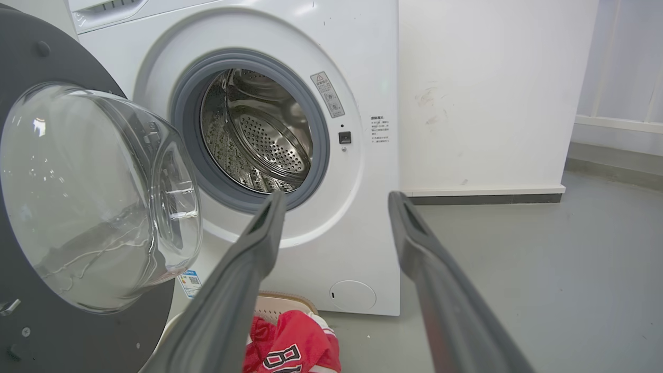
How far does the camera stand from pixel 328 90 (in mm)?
454

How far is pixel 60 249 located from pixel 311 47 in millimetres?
414

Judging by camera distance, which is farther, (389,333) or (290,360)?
(389,333)

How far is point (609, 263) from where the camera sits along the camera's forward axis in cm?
73.1

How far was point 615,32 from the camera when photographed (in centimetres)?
105.6

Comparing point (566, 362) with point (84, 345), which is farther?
point (566, 362)

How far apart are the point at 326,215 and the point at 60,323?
41.9 cm

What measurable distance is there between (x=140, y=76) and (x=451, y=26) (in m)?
0.914

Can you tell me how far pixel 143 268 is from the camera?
0.322 meters

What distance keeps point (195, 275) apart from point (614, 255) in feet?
4.074

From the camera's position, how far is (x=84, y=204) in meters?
0.269

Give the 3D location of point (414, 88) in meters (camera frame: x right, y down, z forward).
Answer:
(0.308, -0.367, 0.964)

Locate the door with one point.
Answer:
(27,65)

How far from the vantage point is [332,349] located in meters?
0.432

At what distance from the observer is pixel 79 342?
0.825 ft

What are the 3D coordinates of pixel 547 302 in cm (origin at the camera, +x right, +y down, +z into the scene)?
(56.4, 30.3, 65.9)

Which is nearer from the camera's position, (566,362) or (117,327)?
(117,327)

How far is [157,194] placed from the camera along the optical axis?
1.165ft
